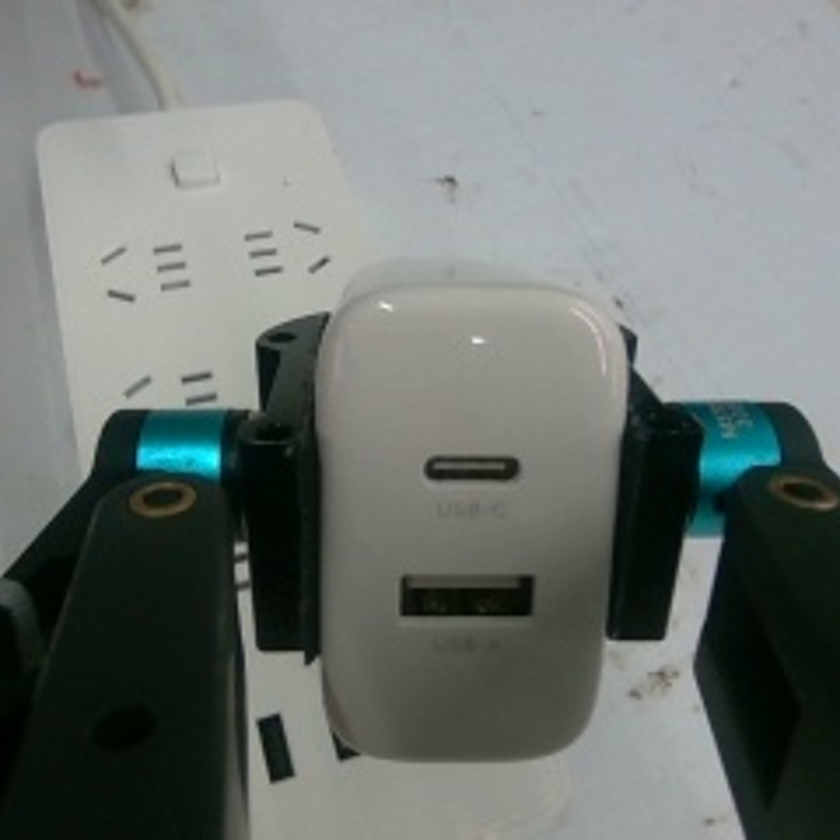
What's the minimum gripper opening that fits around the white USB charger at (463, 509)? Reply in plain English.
I'd estimate 1.3 in.
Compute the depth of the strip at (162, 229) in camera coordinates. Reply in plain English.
8.3 in, roughly.
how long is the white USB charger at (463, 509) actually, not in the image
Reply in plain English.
close to 2.3 in
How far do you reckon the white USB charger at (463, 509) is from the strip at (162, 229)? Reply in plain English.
approx 6.1 in
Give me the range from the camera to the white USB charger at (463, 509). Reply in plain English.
3.4 in from the camera.
